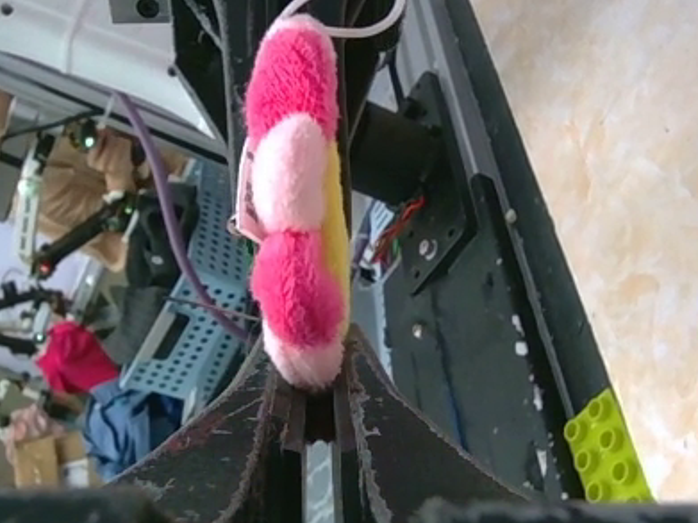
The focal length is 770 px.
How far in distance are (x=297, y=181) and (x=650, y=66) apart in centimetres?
32.3

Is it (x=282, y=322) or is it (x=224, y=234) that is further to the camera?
(x=224, y=234)

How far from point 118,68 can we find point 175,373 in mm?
515

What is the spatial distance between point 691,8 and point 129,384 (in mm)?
747

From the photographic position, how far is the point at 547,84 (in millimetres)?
457

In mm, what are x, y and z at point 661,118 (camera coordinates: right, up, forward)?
(145, 66, 355)

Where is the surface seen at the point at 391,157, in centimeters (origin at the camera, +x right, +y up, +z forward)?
(2.9, 7.0, 52.1)

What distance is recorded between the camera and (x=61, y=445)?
1.480m

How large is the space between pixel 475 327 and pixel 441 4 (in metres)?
0.344

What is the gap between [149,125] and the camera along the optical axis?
857 mm

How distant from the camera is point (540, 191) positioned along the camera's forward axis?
0.429 metres

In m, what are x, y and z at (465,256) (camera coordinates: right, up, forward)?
(0.070, 0.004, 0.471)

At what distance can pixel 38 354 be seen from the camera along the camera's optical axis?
2983 mm

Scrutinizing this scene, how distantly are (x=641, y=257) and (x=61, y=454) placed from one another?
1358 millimetres

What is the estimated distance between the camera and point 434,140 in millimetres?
540

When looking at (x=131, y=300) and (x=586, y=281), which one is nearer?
(x=586, y=281)

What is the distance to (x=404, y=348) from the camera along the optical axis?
49.3cm

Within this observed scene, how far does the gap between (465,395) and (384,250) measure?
172 mm

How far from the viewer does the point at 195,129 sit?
0.860 metres

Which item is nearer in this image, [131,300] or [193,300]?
[193,300]

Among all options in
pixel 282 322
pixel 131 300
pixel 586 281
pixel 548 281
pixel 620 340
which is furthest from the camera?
pixel 131 300

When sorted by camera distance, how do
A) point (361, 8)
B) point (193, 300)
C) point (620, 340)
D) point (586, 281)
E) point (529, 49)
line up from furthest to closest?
point (193, 300), point (529, 49), point (586, 281), point (620, 340), point (361, 8)

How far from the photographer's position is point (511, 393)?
388 millimetres
